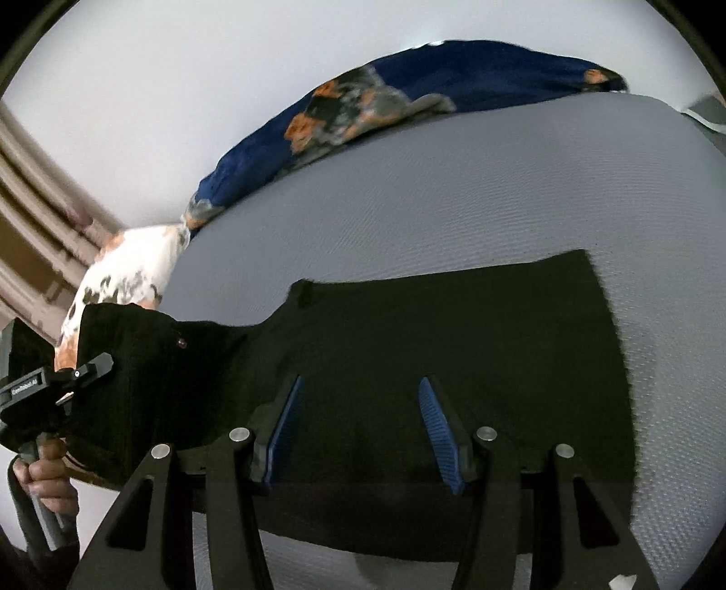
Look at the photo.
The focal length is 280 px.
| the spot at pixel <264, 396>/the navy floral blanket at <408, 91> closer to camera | The spot at pixel <264, 396>. |
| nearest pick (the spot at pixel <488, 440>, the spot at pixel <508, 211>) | The spot at pixel <488, 440>. |
